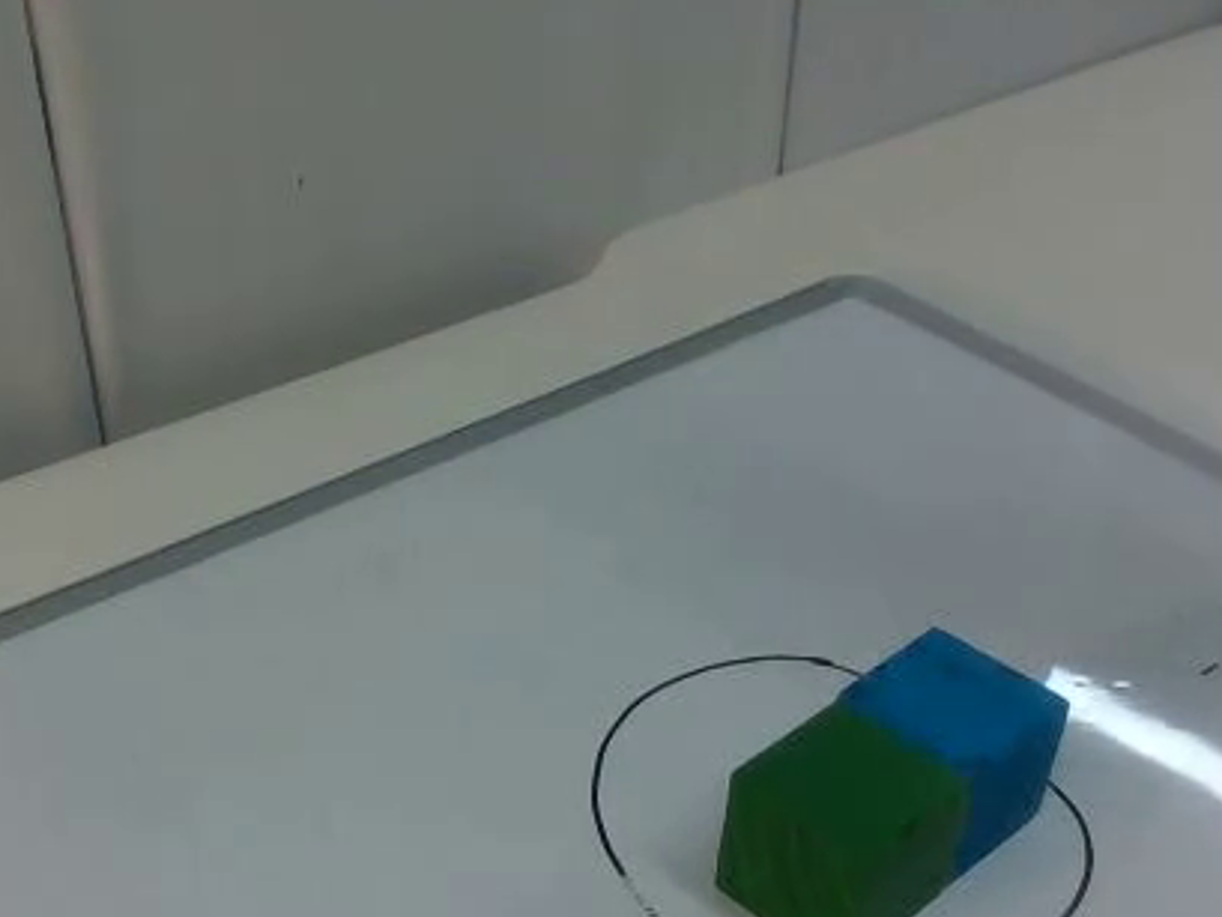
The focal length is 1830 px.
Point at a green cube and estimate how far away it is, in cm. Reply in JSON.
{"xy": [826, 828], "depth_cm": 50.2}
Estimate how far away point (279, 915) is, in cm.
54.9
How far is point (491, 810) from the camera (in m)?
0.581
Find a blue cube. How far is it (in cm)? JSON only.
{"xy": [969, 727], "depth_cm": 52.7}
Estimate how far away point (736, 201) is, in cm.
93.2
